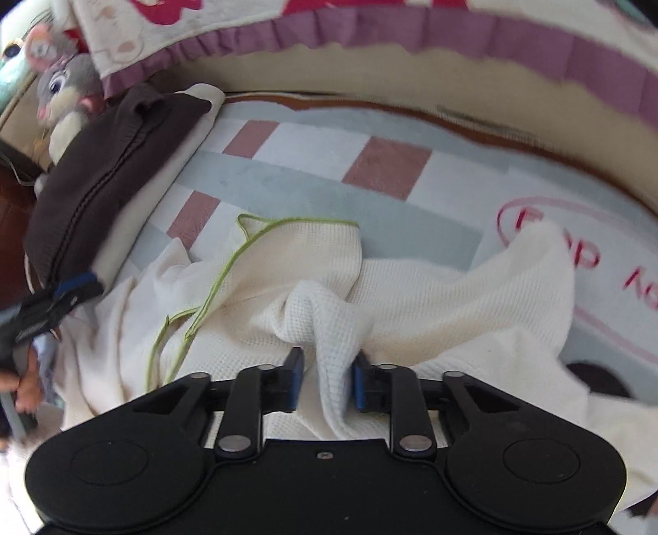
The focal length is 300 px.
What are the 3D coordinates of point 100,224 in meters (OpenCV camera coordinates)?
(-0.300, -0.088, 0.331)

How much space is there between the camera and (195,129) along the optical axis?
1.271 feet

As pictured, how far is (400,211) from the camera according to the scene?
0.246 metres

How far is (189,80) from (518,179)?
55.3cm

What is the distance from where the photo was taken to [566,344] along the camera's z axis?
0.159 metres

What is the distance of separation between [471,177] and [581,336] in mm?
158

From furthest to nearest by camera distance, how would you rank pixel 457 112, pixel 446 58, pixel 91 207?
pixel 91 207 > pixel 457 112 > pixel 446 58

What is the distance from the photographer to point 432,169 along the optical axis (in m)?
0.247

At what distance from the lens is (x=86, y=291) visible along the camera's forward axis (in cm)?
24.6

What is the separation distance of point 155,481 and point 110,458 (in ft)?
0.042

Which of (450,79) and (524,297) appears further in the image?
(450,79)

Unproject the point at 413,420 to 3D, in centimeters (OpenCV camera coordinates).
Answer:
(2.1, 3.1, 6.5)

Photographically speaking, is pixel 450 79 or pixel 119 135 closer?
pixel 450 79

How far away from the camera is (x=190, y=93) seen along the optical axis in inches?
14.51

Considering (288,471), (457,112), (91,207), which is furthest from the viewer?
(91,207)

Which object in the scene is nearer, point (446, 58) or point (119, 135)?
point (446, 58)

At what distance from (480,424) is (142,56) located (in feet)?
2.169

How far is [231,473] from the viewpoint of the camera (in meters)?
0.049

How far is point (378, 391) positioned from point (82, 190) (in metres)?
0.445

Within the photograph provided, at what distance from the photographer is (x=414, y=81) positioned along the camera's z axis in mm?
243

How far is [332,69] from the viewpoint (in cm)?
28.4

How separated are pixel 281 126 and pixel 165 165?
18.3cm

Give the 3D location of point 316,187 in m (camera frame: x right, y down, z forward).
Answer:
(-0.006, -0.098, 0.287)
